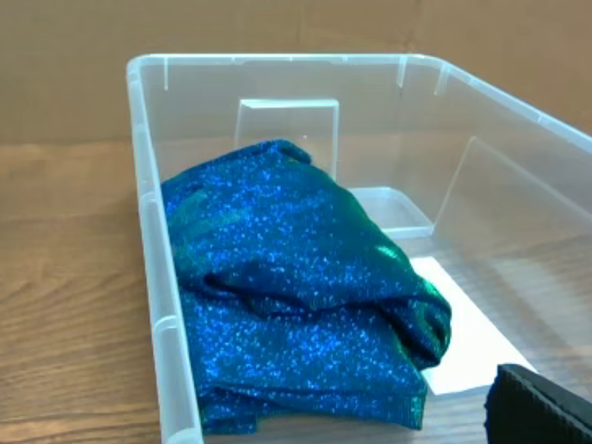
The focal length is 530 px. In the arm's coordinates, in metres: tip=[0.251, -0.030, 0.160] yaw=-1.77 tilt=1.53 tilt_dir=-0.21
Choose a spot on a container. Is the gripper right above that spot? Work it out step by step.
Container: at (560, 237)
Spot straight below the gripper: below the picture
Error right in the picture ~ 0.225 m
Error up in the picture ~ 0.223 m
Picture right, in the arm's axes = (cos(yaw), sin(yaw)) = (cos(-1.77), sin(-1.77)) = (-0.198, -0.980)
Picture up, in the arm's axes = (-sin(yaw), cos(yaw)) = (0.980, -0.198)
Move = error right * picture right + error up * picture up = 0.225 * (-0.198, -0.980) + 0.223 * (0.980, -0.198) = (0.174, -0.265) m
Goal = tip + move = (0.251, -0.030) + (0.174, -0.265) = (0.425, -0.295) m
Distance to move = sqrt(0.174**2 + (-0.265)**2) = 0.317 m
Lined up (within 0.02 m)? 0.317 >= 0.02, so no
